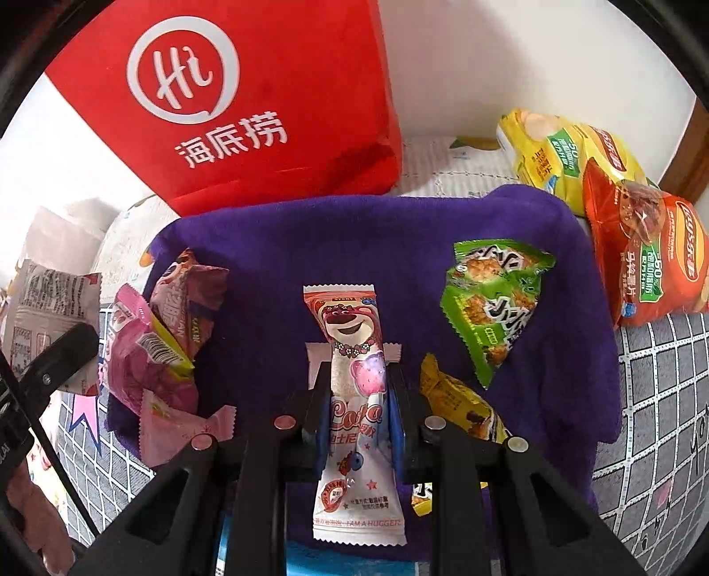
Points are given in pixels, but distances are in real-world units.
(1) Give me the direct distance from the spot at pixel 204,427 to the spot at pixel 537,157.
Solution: The distance is about 315 mm.
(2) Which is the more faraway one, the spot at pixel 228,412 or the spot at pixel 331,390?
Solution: The spot at pixel 228,412 is further.
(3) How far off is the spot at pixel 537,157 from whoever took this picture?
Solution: The depth is 159 mm.
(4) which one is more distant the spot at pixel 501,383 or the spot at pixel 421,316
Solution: the spot at pixel 421,316
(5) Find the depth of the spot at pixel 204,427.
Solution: 147 mm, roughly.
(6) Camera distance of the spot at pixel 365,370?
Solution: 103 mm.
